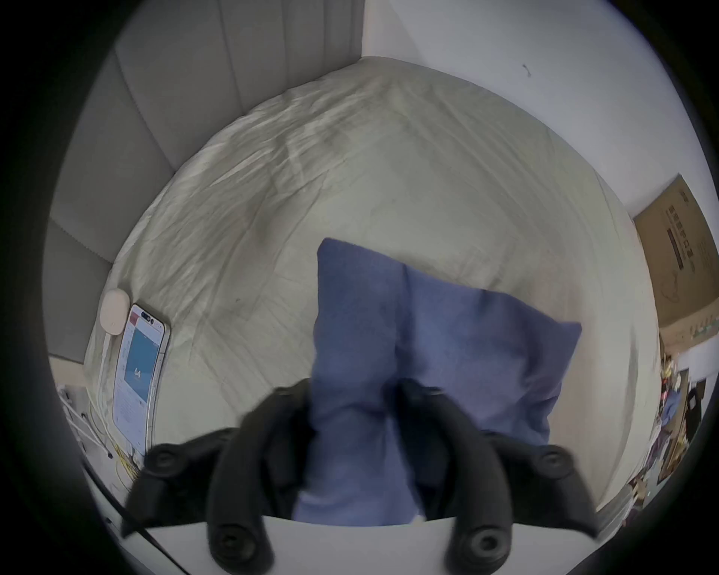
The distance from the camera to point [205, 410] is 13.6 centimetres.
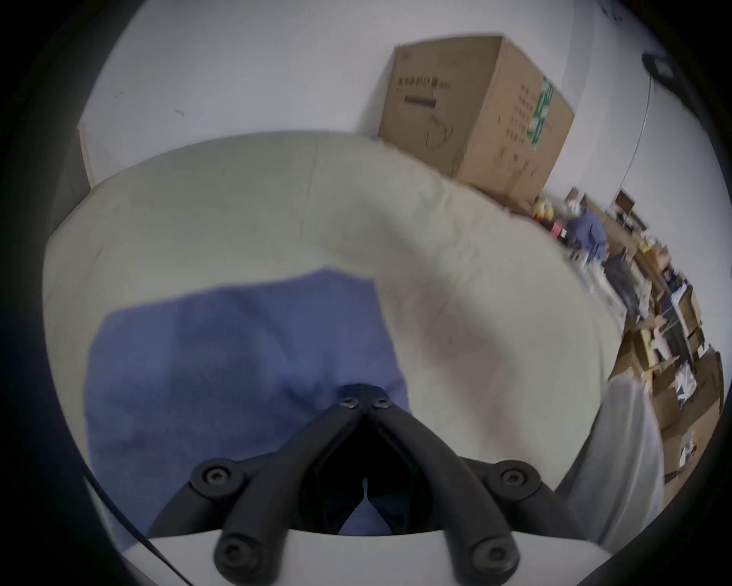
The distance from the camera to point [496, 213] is 44.8 centimetres.
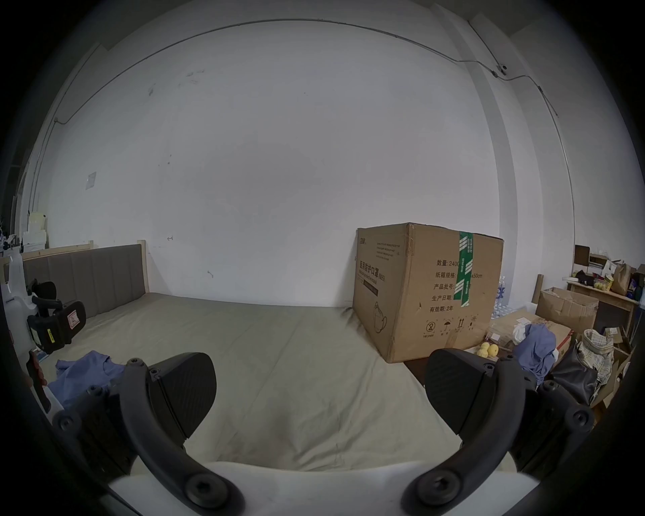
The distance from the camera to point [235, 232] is 108.5 centimetres.
